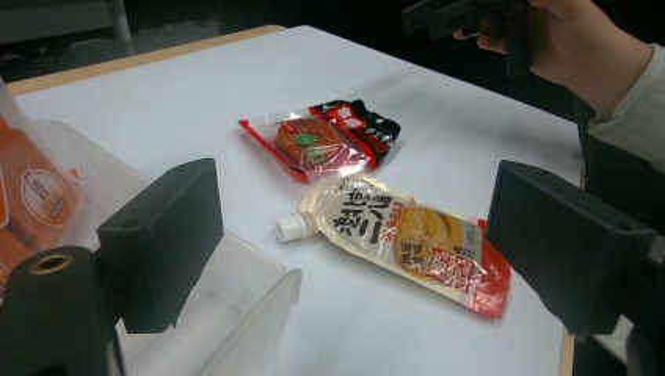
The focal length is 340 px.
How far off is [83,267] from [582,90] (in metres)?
0.447

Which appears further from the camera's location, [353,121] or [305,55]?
[305,55]

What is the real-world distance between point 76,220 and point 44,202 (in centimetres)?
2.5

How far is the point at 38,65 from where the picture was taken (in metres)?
1.614

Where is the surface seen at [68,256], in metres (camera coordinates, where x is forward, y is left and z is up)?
(0.063, 0.049, -0.013)

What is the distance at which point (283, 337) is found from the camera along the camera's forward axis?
0.637ft

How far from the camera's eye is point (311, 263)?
23.5cm

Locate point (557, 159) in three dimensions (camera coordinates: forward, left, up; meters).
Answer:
(0.405, -0.272, 0.034)

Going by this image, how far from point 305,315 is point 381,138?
0.665 feet

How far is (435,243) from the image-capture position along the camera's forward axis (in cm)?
24.3

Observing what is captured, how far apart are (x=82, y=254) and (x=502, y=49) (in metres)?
0.426

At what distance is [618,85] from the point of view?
337 millimetres

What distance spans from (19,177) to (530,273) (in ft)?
0.799

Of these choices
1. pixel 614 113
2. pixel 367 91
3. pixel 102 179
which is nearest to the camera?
pixel 102 179

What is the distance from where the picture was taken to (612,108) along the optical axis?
0.351m

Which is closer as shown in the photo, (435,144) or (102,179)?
(102,179)

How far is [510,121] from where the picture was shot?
0.465m

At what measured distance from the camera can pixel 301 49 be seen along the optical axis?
1.794 feet

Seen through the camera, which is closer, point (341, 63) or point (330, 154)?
point (330, 154)

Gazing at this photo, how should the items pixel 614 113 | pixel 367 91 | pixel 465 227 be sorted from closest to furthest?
pixel 465 227 → pixel 614 113 → pixel 367 91

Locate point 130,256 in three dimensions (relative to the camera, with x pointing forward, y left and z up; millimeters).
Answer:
(65, 38, -13)

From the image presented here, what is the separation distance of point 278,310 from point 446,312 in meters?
0.136

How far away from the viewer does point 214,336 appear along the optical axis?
18.9 cm
